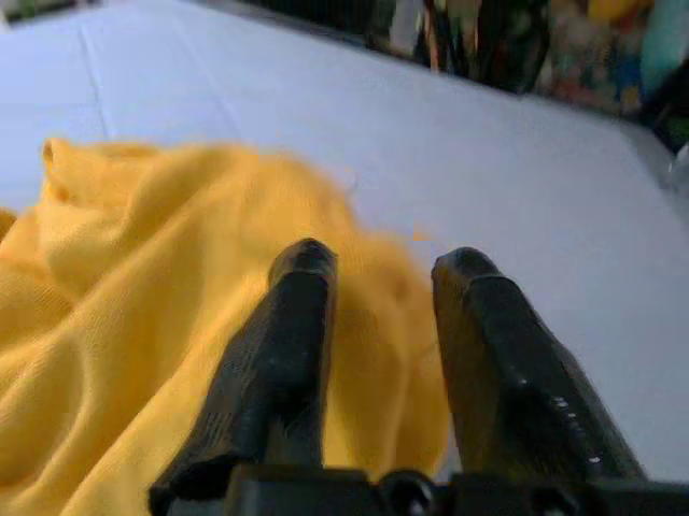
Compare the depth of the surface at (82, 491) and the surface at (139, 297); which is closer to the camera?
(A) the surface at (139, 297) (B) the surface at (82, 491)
B
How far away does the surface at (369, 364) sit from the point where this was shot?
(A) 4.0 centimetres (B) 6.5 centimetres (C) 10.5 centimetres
C
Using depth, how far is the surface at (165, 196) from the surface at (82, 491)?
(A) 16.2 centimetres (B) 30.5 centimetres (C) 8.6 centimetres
C
